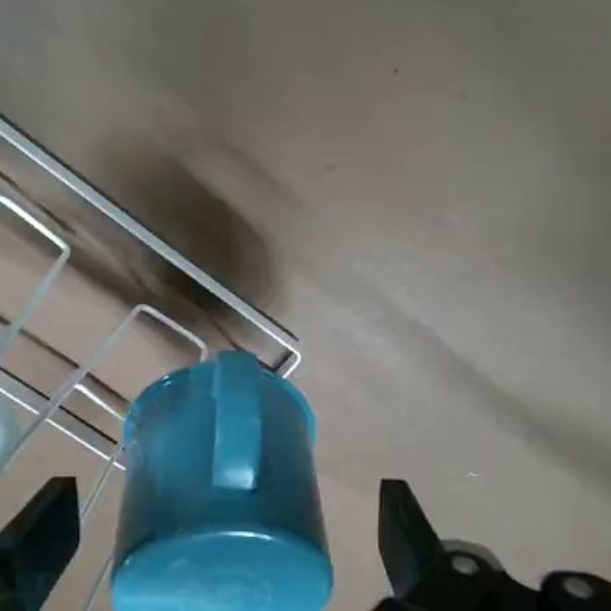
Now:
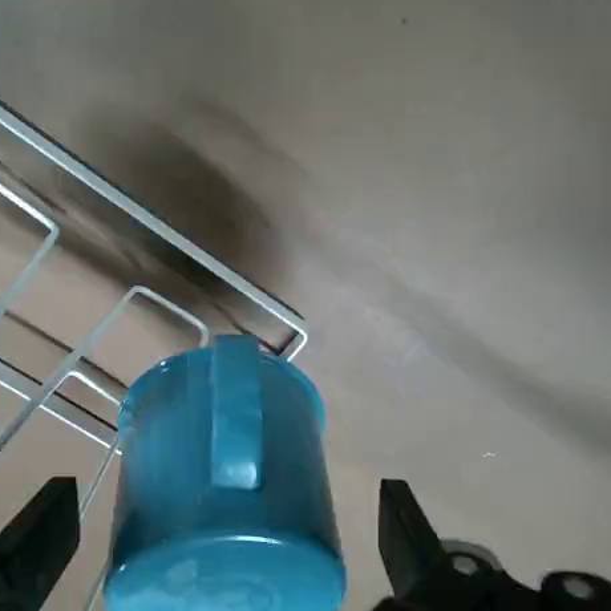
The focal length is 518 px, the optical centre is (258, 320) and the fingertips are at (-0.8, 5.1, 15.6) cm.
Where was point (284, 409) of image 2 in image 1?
[279, 421]
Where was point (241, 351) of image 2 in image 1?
[241, 365]
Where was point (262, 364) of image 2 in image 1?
[260, 378]
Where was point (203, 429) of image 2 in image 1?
[206, 436]
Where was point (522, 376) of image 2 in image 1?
[509, 399]
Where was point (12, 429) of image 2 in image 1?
[25, 435]
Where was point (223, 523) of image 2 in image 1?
[223, 519]
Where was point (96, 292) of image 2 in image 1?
[102, 310]
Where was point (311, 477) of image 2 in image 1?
[302, 483]
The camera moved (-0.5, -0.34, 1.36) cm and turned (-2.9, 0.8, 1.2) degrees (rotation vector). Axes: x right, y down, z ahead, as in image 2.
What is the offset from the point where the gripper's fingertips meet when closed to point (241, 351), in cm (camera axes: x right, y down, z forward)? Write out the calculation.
Match in image 1: (241, 365)
Lens distortion: small, but there's too little parallax to triangulate reliably
Depth by eye ~ 14.8 cm
Right of the camera = (x - centre x) * depth / focal length = (241 - 258) * 14.8 / 518 = -0.5 cm
Down from the camera = (y - centre y) * depth / focal length = (351 - 320) * 14.8 / 518 = 0.9 cm
From the fingertips = (right, down, depth) - fingertips = (-0.5, 0.9, 14.8) - (-0.8, 5.1, 15.6) = (0.3, -4.2, -0.8) cm
Would closing now pinch that exact spot? no
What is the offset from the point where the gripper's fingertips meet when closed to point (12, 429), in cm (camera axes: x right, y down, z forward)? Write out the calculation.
Match in image 1: (25, 435)
Lens distortion: small, but there's too little parallax to triangulate reliably
Depth by eye ~ 31.5 cm
Right of the camera ~ -15.1 cm
Down from the camera ~ 6.7 cm
From the fingertips = (right, down, depth) - fingertips = (-15.1, 6.7, 31.5) - (-0.8, 5.1, 15.6) = (-14.3, 1.6, 15.9) cm
Would closing now pinch that exact spot? no
